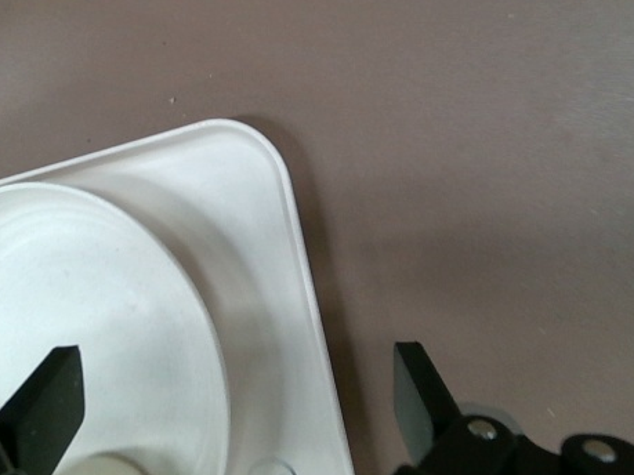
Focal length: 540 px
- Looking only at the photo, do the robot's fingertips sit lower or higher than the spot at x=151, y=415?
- In the photo, the robot's fingertips appear higher than the spot at x=151, y=415.
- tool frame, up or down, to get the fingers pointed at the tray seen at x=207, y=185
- The gripper should go up.
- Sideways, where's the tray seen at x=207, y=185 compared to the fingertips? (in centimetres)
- From here, 2 centimetres left.
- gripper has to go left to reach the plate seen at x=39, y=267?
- Yep
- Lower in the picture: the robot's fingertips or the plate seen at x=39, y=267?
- The robot's fingertips are lower in the picture.
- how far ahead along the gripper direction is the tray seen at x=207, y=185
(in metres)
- About 0.10 metres.
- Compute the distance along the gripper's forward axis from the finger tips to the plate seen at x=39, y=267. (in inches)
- Approx. 5 inches.
